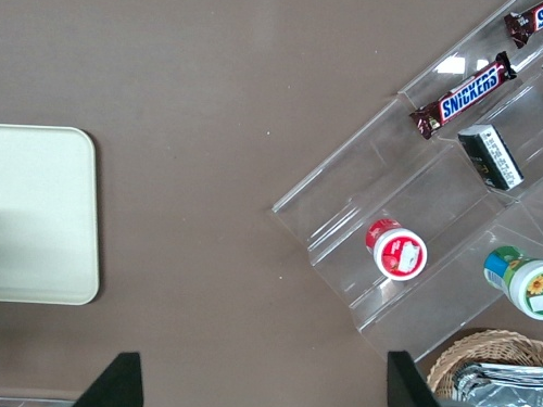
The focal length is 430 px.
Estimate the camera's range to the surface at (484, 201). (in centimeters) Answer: 59
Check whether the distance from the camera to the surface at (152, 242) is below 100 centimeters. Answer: yep
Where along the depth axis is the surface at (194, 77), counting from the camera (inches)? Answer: 23
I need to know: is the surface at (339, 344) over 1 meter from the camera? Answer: nope
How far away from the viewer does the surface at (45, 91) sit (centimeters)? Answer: 62
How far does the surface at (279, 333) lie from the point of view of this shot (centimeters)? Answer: 64
